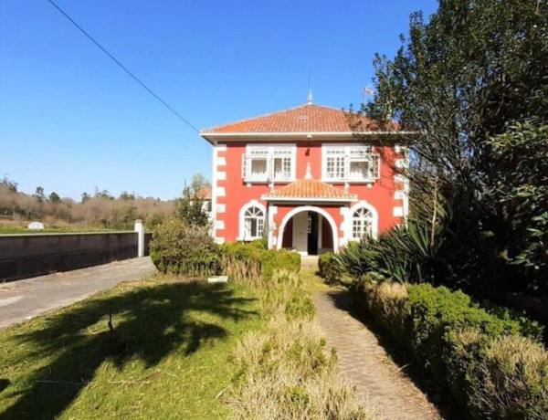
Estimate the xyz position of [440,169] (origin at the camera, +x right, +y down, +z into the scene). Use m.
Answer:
(3.16, -0.77, 7.62)

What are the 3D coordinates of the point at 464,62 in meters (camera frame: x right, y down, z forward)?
(2.97, -2.30, 6.28)

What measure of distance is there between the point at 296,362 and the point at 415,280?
4.29 m

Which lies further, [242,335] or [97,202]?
[97,202]

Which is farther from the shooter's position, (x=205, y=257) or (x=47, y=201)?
(x=47, y=201)

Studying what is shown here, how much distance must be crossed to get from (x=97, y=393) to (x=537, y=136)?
518 centimetres

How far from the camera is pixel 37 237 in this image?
43.9 ft

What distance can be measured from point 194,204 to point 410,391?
55.3ft

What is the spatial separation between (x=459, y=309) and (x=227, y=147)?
1660cm

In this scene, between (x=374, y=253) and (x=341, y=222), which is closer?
(x=374, y=253)

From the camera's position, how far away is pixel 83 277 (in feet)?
44.5

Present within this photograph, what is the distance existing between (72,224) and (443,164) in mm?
41980

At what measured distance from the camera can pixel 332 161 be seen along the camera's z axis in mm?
19406

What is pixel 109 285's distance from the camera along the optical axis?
11.5 meters

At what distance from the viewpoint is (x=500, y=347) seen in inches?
131

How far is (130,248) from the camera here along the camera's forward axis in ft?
73.1

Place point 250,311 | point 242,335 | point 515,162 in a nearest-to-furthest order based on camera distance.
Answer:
1. point 515,162
2. point 242,335
3. point 250,311

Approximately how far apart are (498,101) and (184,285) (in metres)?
8.05

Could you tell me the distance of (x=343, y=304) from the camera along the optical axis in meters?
9.71

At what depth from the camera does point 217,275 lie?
1193 cm

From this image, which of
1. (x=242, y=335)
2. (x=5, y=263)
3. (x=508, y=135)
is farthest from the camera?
(x=5, y=263)

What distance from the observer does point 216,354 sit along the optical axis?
545 centimetres

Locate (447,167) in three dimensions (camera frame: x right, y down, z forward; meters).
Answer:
(3.17, -0.78, 7.36)
